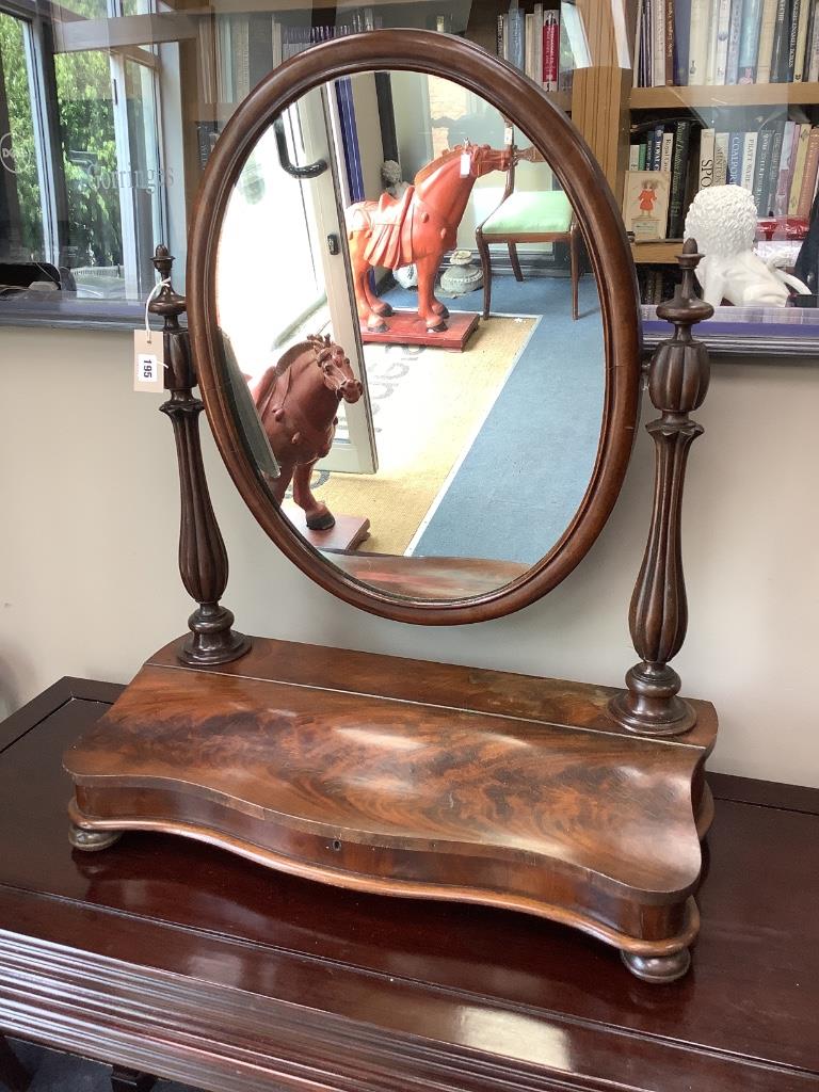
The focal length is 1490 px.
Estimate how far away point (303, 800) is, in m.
1.34
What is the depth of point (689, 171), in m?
1.35
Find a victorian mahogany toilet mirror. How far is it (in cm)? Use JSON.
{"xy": [426, 502], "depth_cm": 146.5}
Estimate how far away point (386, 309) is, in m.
1.41
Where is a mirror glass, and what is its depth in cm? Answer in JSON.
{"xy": [413, 333], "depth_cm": 140.9}
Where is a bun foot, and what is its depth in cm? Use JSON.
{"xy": [657, 965], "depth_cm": 126.5}
